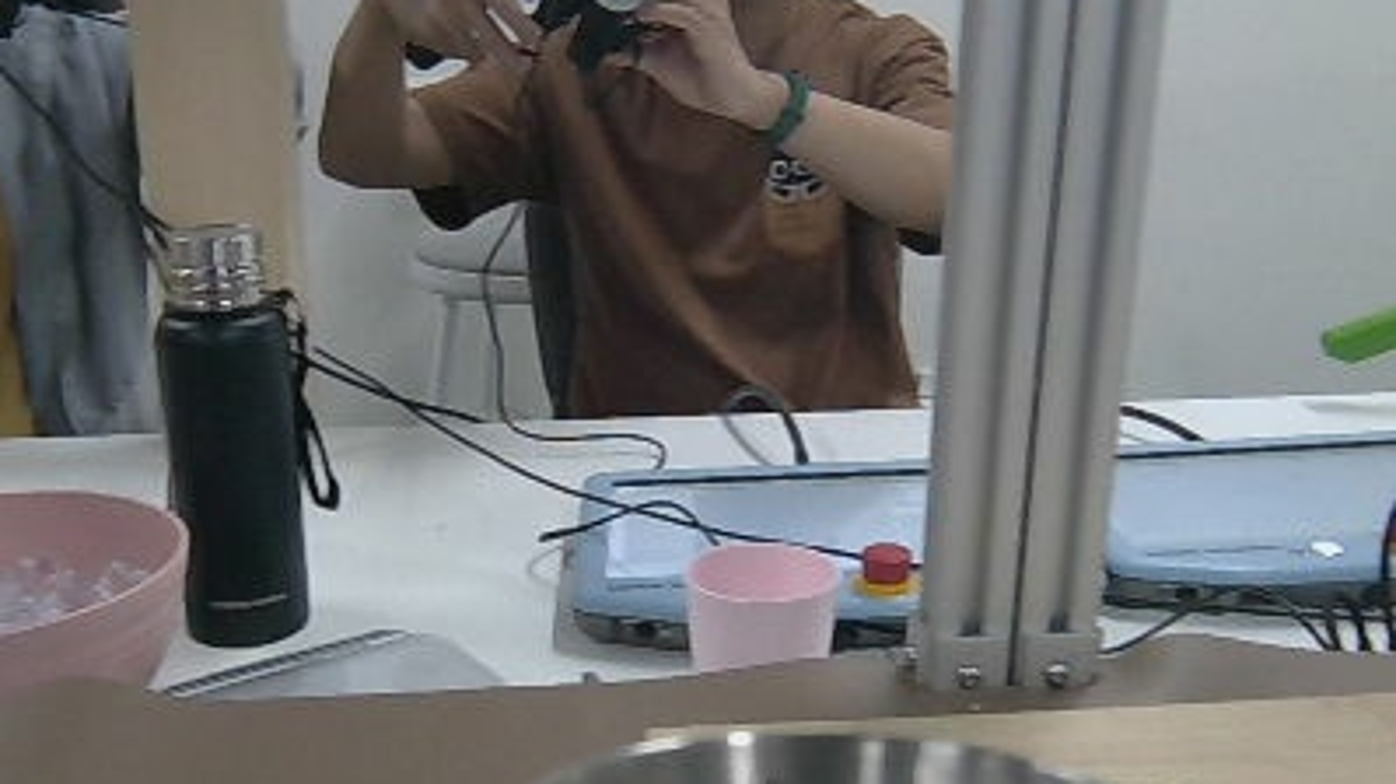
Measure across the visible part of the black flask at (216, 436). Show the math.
Physical span ≈ 6.5 cm
Edges: (169, 441), (295, 428)
Apparent span = √((295 - 169)² + (441 - 428)²) = 127 px
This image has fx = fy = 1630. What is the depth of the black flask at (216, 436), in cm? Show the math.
Depth = focal length · physical span / apparent span = 1630 · 6.5 / 127 = 83.4 cm
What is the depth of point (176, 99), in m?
1.118
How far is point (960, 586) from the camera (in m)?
0.593
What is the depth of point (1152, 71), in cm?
53.3
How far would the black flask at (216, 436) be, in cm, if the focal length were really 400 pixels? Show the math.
Depth = focal length · physical span / apparent span = 400 · 6.5 / 127 = 20.5 cm
